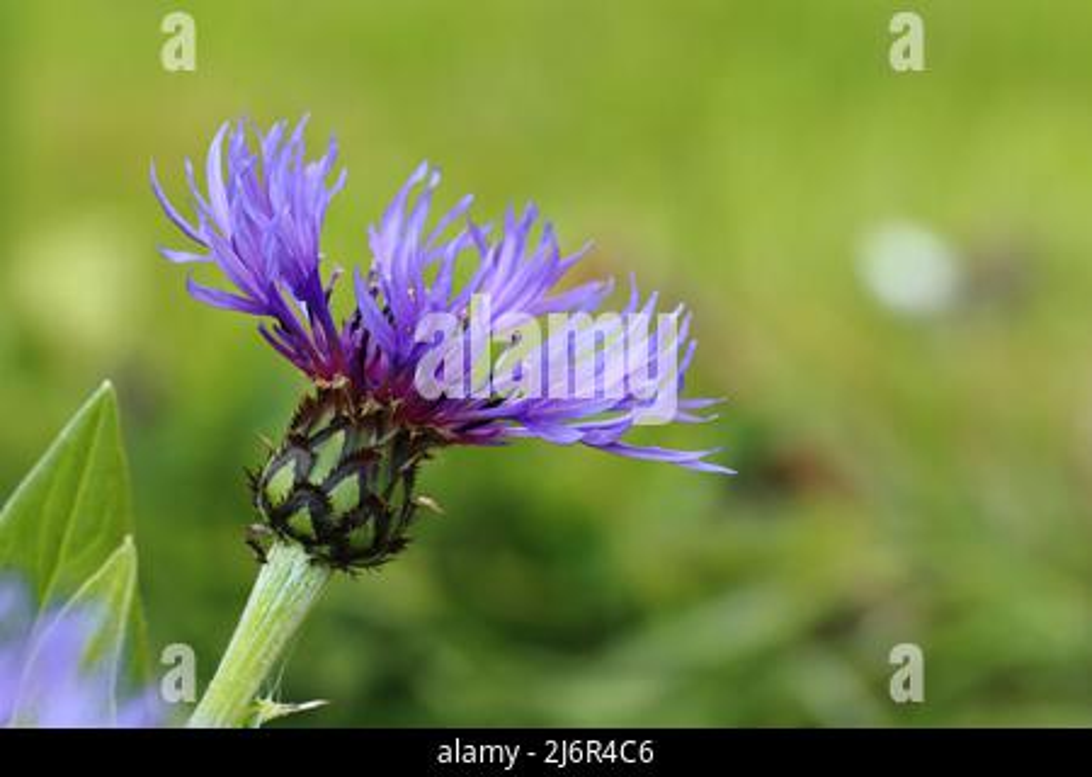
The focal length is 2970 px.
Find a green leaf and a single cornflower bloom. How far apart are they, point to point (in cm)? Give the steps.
Green leaf: pixel (110, 613), depth ≈ 29.4 cm
Single cornflower bloom: pixel (416, 341), depth ≈ 29.5 cm
Offset across the image ≈ 4.1 cm
Depth offset = 29.5 - 29.4 = 0.1 cm
Total distance = √(offset across the image² + depth offset²) = √(4.1² + 0.1²) = 4.1 cm
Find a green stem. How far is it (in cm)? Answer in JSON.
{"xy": [260, 634], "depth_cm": 29.1}
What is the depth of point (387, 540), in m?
0.296
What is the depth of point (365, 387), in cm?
30.2
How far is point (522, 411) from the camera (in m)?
0.296
